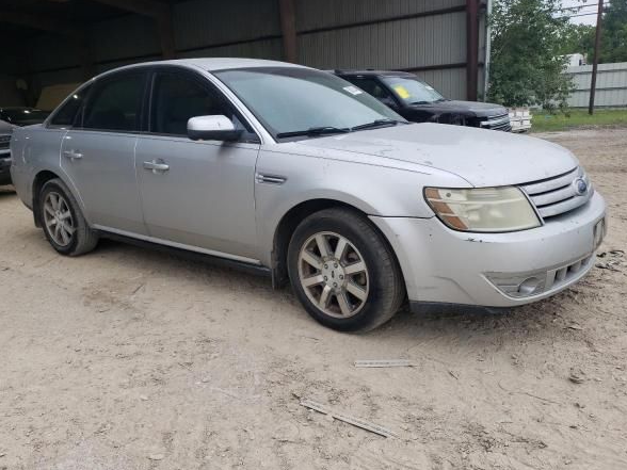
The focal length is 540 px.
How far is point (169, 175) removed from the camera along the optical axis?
3.81m

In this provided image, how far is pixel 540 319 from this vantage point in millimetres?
3276

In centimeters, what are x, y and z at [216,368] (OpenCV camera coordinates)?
(-52, 72, 291)

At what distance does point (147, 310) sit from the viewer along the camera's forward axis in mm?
3698

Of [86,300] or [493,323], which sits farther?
[86,300]

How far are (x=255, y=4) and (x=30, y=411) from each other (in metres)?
19.0

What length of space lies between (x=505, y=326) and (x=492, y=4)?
1556 centimetres

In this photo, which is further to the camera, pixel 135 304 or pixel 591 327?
pixel 135 304

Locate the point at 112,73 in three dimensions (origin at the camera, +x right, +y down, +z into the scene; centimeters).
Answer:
(-166, -134, 444)

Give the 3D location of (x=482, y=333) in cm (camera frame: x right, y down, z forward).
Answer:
(99, 58, 318)

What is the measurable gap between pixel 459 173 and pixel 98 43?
26.0 m

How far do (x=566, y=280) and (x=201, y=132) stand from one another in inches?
89.1

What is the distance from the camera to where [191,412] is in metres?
2.52

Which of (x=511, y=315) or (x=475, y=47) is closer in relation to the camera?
(x=511, y=315)

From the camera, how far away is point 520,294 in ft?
9.03

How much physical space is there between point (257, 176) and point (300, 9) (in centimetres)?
1672

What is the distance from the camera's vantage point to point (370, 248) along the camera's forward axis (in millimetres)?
2925

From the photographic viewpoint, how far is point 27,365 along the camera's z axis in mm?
3012

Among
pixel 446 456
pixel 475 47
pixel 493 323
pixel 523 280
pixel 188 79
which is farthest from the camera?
pixel 475 47

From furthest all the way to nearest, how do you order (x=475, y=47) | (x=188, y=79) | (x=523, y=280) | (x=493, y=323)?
1. (x=475, y=47)
2. (x=188, y=79)
3. (x=493, y=323)
4. (x=523, y=280)

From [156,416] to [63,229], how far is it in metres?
2.98

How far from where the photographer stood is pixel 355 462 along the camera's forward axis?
85.6 inches

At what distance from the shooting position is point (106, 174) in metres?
4.28
